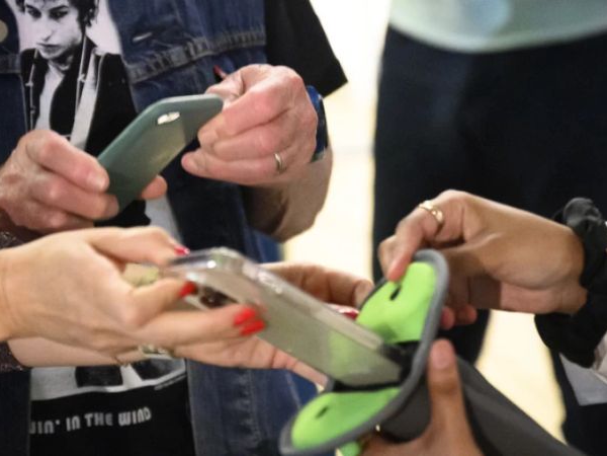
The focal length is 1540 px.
Query: Need the smartphone at (x=292, y=317)'s length. I need it in inches. Say it as you would aloud.
Result: Six inches.
Query: Of the two, the smartphone at (x=292, y=317) and the wristwatch, which is closest to the camera?
Result: The smartphone.
